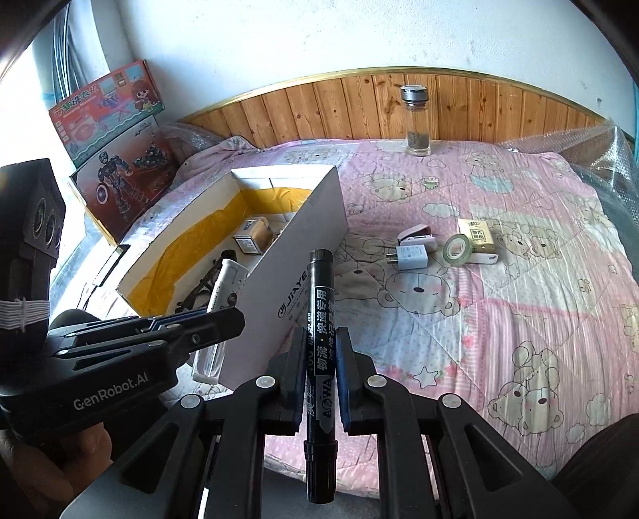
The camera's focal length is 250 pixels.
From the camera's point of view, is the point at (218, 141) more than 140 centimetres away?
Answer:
No.
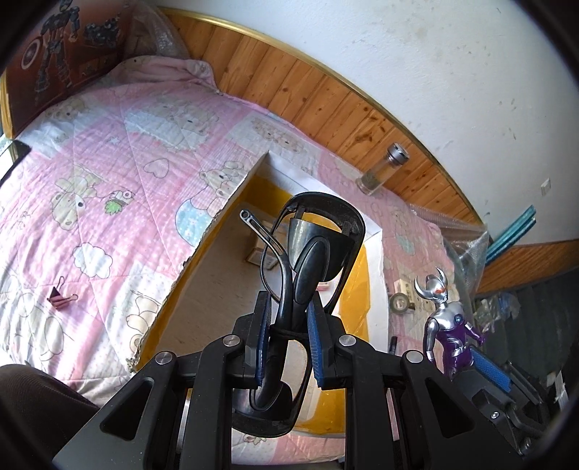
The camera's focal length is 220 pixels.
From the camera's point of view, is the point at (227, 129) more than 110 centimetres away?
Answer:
No.
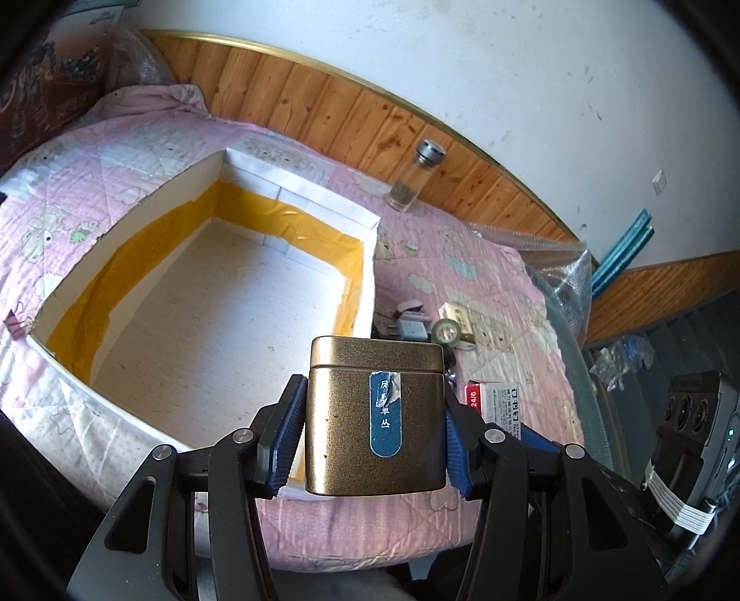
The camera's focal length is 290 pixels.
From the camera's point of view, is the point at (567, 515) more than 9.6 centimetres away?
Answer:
No.
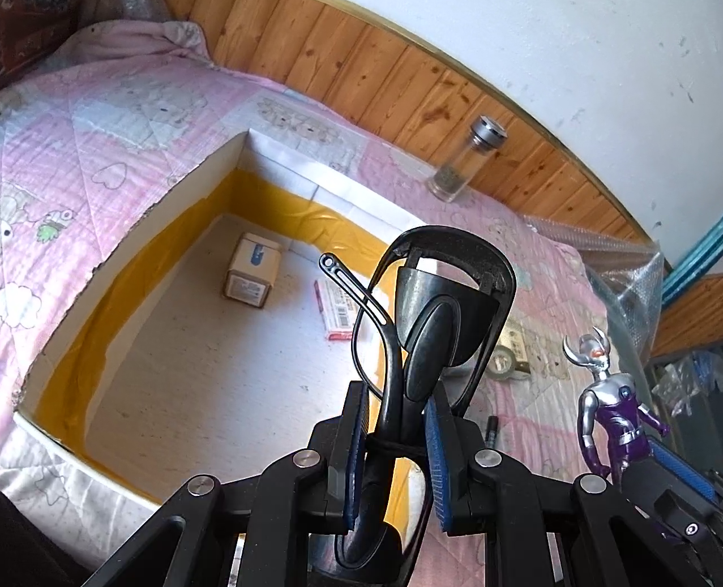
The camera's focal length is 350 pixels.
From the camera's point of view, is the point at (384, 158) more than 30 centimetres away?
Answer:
Yes.
